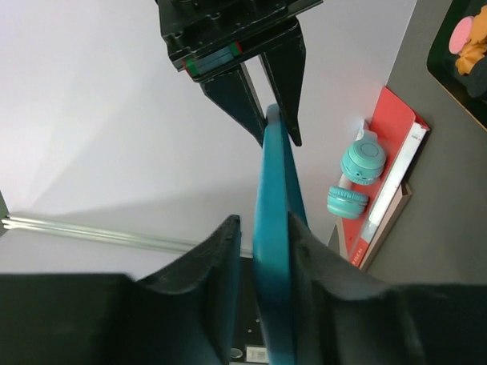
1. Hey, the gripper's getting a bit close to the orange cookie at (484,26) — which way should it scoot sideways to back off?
Left
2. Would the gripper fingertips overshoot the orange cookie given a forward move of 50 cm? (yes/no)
Yes
